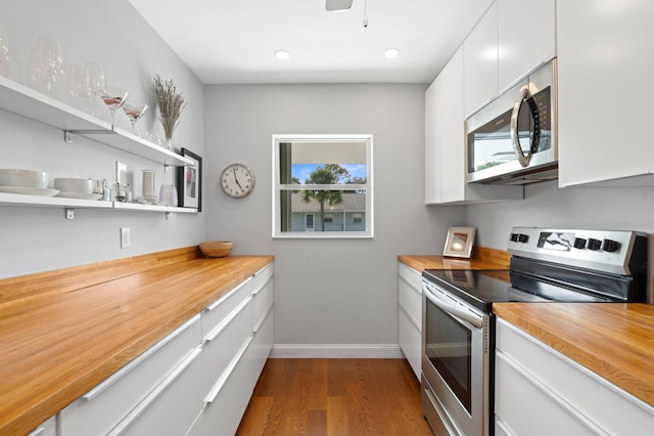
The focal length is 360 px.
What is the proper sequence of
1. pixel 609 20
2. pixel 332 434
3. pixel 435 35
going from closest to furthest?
1. pixel 609 20
2. pixel 332 434
3. pixel 435 35

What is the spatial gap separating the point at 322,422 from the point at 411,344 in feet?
2.98

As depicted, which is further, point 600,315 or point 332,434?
point 332,434

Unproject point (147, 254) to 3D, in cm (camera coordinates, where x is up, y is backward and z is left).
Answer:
(-22, -221, 111)

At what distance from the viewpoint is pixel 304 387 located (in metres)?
2.63

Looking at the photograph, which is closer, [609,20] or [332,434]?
[609,20]

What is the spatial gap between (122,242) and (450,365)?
1850 mm

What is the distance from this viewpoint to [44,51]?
1.28 meters

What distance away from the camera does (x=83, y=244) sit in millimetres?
1643

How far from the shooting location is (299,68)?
2.94 meters

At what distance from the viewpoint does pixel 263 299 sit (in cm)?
274

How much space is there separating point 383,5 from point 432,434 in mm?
2522

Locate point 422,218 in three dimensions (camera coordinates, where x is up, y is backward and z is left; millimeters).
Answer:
(-5, -3234, -868)

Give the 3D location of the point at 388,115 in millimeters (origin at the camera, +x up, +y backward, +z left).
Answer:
(934, -3236, -562)

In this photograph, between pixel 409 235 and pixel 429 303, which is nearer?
pixel 429 303

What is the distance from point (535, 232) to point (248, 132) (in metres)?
2.43

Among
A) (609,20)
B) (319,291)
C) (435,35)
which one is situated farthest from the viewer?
(319,291)

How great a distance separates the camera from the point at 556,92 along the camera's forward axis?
1417mm

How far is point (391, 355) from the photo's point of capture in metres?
3.18

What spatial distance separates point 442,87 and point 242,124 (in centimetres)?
175

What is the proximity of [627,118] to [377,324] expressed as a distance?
2539 millimetres

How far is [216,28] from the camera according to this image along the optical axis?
7.71 feet

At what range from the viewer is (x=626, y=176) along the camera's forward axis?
1071mm
